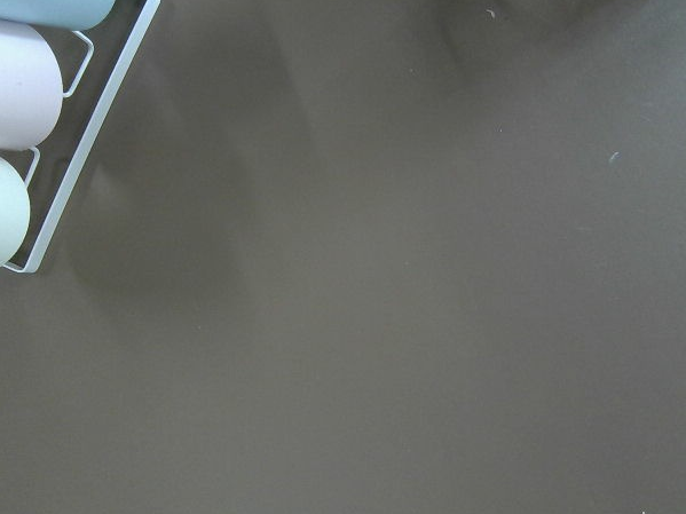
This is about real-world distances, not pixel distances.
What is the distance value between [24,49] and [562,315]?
14.43 inches

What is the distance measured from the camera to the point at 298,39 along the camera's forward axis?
0.385m

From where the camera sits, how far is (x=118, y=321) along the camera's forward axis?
1.243 feet

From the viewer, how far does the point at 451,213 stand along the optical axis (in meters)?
0.376

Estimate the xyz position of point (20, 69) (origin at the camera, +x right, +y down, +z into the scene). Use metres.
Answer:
(-0.170, -0.099, 0.280)

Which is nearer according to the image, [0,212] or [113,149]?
[0,212]

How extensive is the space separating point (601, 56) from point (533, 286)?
17.3 centimetres

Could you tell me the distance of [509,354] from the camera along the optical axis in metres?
0.370

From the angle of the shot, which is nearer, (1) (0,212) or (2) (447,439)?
(1) (0,212)

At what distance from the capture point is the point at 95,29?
0.388 metres

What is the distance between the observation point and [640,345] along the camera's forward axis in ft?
1.205

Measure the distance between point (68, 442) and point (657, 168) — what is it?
0.458 m

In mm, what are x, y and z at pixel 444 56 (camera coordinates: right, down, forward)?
(73, -144, 382)

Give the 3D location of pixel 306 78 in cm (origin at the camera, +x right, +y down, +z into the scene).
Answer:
(-2.6, -12.9, 38.4)

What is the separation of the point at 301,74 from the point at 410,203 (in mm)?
122

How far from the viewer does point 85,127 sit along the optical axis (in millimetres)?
385

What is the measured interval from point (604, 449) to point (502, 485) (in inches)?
2.93

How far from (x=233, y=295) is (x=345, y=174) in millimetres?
117

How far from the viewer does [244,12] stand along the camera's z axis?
0.387 metres

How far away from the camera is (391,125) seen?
0.380 meters

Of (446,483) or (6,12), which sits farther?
(446,483)
